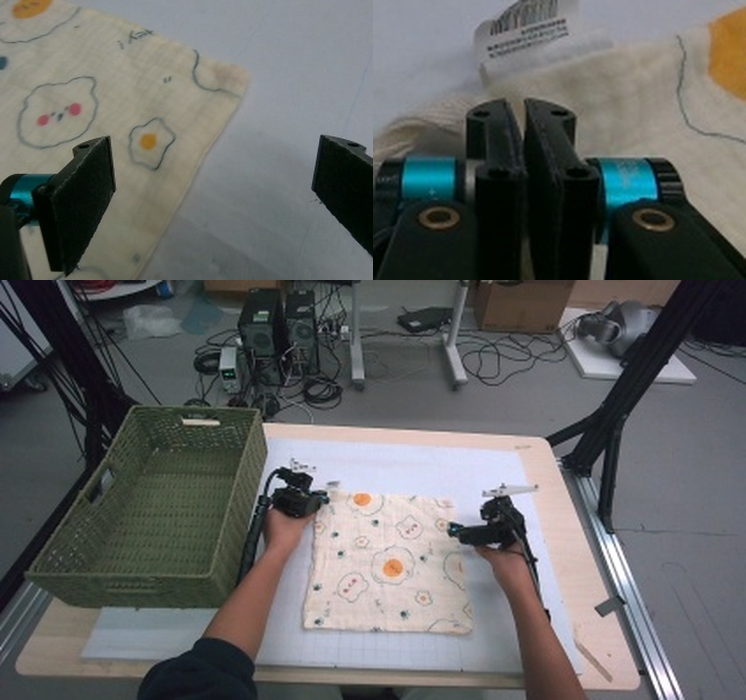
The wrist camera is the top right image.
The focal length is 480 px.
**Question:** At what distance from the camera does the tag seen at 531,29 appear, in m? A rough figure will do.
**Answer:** 0.11 m

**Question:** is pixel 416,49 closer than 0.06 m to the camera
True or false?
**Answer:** false

